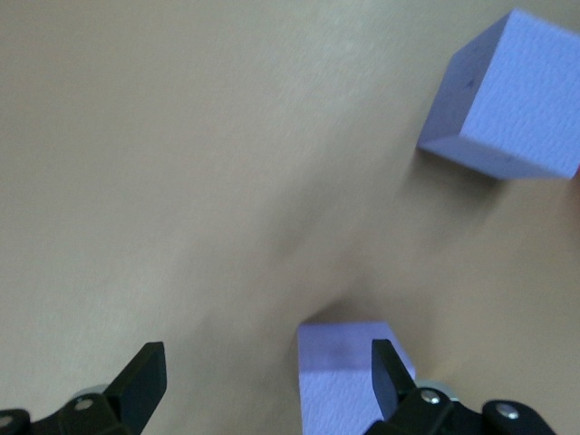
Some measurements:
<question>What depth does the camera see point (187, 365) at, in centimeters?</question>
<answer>24</answer>
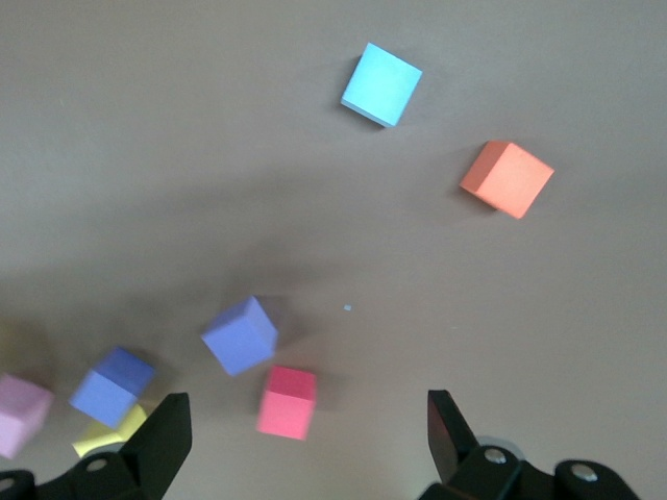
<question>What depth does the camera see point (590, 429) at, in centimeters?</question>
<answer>59</answer>
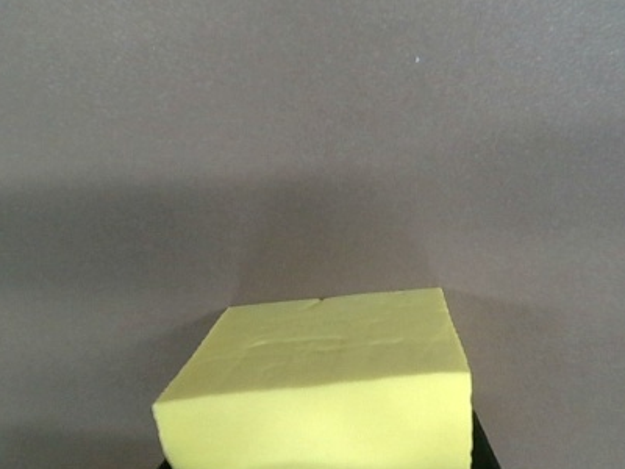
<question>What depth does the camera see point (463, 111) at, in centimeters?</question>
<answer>16</answer>
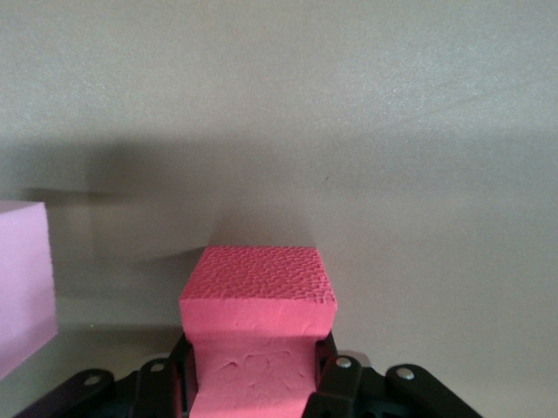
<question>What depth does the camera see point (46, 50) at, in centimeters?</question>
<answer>16</answer>
